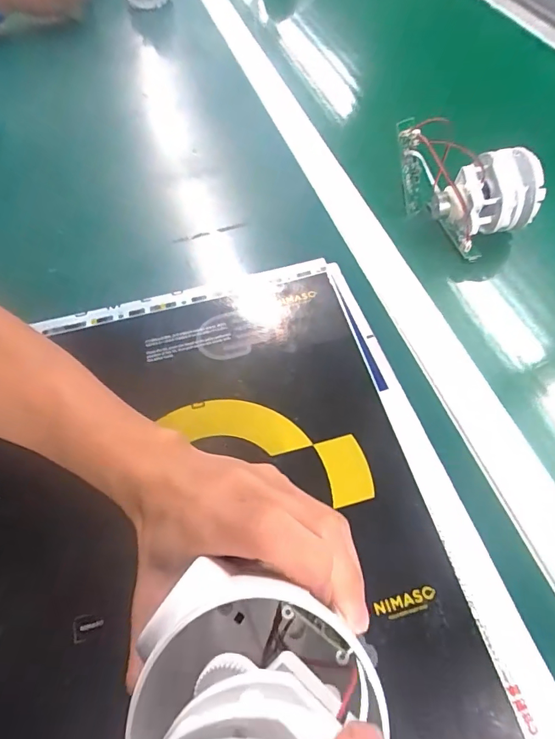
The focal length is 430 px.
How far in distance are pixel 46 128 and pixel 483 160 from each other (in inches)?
28.37

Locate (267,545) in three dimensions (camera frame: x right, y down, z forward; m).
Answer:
(-0.003, 0.062, 0.154)

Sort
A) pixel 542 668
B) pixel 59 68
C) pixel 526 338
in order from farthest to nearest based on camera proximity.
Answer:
pixel 526 338 > pixel 59 68 > pixel 542 668

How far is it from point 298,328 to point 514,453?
0.18 m

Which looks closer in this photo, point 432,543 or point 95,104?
point 432,543

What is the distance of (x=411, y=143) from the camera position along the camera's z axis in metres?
0.38

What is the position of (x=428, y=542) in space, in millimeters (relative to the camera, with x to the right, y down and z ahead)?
(91, 105, 260)

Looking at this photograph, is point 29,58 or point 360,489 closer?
point 360,489

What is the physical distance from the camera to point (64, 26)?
646mm

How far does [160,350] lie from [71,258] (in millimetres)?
674

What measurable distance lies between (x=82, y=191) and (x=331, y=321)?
2.213ft

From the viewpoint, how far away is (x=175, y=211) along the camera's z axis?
79.0 centimetres

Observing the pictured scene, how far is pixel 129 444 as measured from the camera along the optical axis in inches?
9.89

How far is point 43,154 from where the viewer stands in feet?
2.50

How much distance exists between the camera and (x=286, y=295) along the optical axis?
36.3 centimetres

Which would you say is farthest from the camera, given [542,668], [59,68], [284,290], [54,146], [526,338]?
[526,338]

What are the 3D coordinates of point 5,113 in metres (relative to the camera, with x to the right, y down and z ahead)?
(-0.455, -0.430, 0.722)

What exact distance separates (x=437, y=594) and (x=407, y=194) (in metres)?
0.34

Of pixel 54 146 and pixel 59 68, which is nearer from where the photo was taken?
pixel 59 68

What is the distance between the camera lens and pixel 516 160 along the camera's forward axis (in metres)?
0.34

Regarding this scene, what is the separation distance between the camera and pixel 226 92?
0.56m

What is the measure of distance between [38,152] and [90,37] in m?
0.22

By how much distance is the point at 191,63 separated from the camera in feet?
1.99
